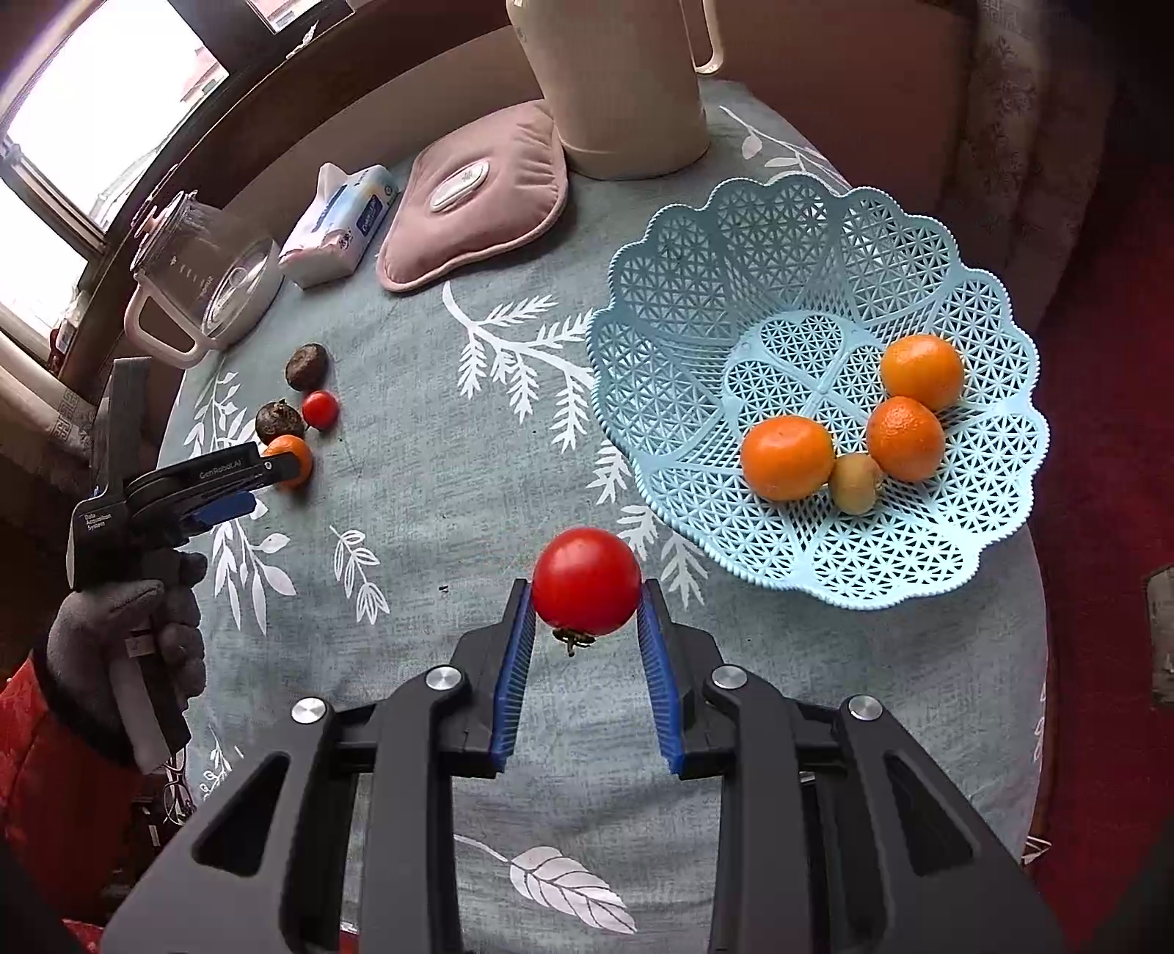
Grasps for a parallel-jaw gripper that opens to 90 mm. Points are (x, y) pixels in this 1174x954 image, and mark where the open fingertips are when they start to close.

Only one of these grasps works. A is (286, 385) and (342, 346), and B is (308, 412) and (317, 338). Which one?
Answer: A

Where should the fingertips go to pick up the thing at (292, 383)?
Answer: [[293, 393], [330, 344]]

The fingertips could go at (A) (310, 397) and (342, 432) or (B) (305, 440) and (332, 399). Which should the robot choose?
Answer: A

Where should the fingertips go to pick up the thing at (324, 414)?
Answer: [[330, 384], [335, 432]]

